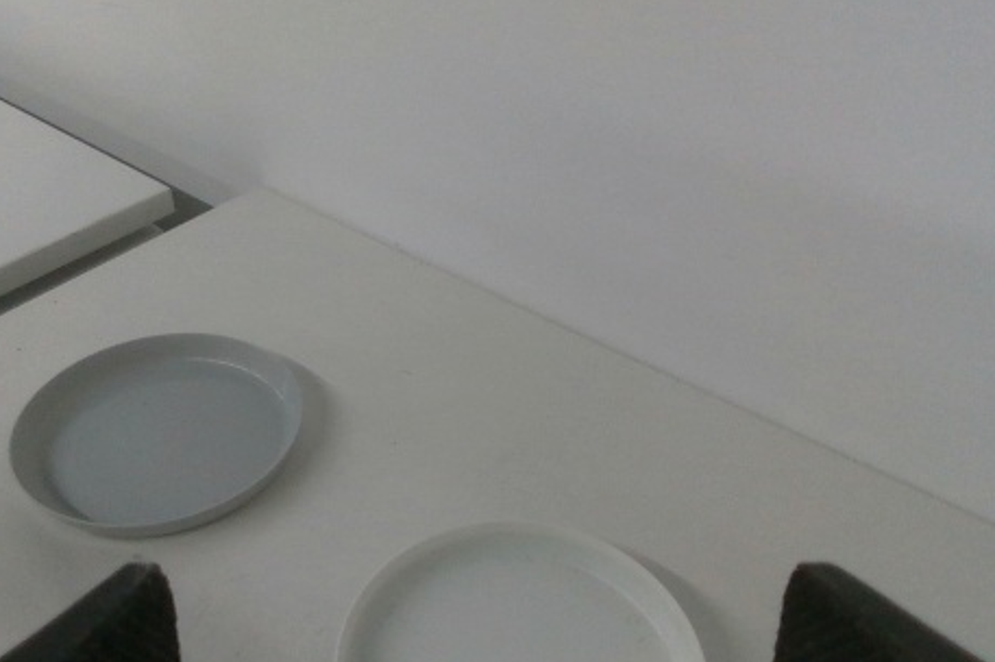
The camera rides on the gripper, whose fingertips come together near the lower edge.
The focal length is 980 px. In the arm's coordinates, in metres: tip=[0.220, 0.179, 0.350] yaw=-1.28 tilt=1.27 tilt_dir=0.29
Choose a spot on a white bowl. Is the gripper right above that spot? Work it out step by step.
White bowl: at (523, 654)
Going straight down, the gripper lands: below the picture
Error right in the picture ≈ 0.045 m
Error up in the picture ≈ 0.254 m
Picture right, in the arm's axes = (cos(yaw), sin(yaw)) = (cos(-1.28), sin(-1.28)) = (0.287, -0.958)
Picture up, in the arm's axes = (-sin(yaw), cos(yaw)) = (0.958, 0.287)
Move = error right × picture right + error up × picture up = 0.045 × (0.287, -0.958) + 0.254 × (0.958, 0.287) = (0.256, 0.030) m
New position = tip + move = (0.220, 0.179) + (0.256, 0.030) = (0.476, 0.209) m
Length of the move = √(0.256² + 0.030²) = 0.258 m
Lined up (within 0.02 m)? 0.258 ≥ 0.02, so no
